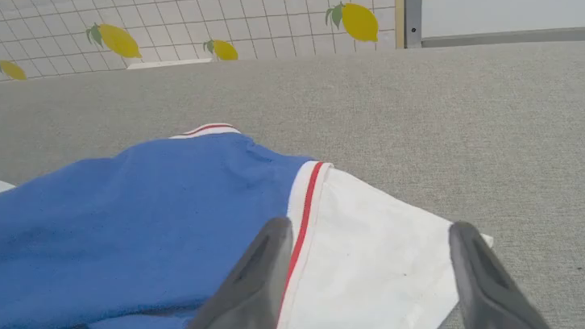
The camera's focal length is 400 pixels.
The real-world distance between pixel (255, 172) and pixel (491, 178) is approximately sixteen centimetres.
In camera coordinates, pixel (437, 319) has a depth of nineteen centimetres.
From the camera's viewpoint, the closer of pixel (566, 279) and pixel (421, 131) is pixel (566, 279).
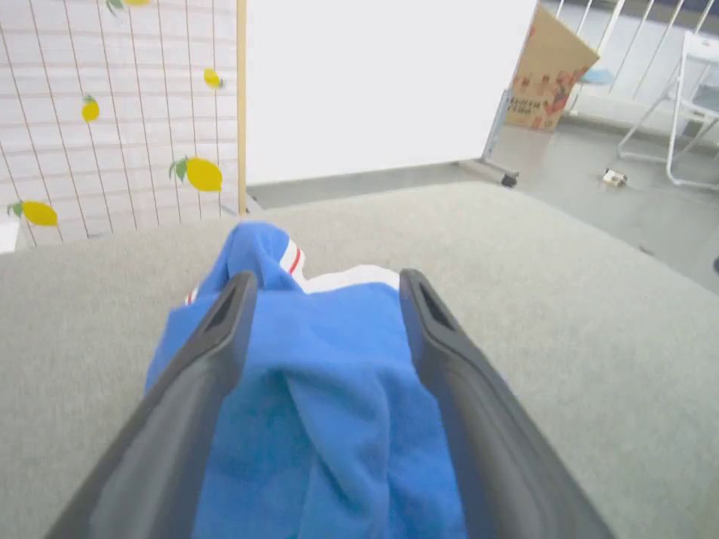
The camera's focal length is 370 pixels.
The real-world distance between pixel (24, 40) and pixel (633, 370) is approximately eighty centimetres.
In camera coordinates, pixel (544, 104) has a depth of two hundred thirty-one centimetres.
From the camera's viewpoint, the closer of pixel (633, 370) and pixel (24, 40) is pixel (633, 370).
